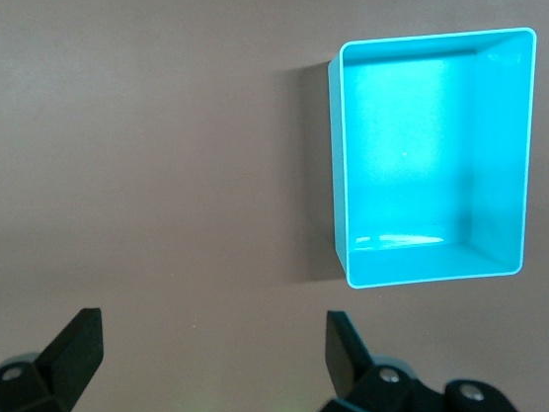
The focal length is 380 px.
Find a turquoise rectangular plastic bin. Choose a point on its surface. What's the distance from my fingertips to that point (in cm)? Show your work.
Where the fingertips would meet: at (218, 319), depth ~ 16.4 cm
Turquoise rectangular plastic bin: at (431, 110), depth ~ 57.7 cm
Ahead = object depth - fingertip depth = 57.7 - 16.4 = 41.3 cm
Right of the fingertips ~ 29.6 cm
Down from the fingertips ~ -16.6 cm
Total distance = sqrt(ahead**2 + right**2 + down**2) = sqrt(41.3**2 + 29.6**2 + (-16.6)**2) = 53.5 cm
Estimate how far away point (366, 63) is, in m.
0.561
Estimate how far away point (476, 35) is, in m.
0.450
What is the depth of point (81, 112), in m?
0.571
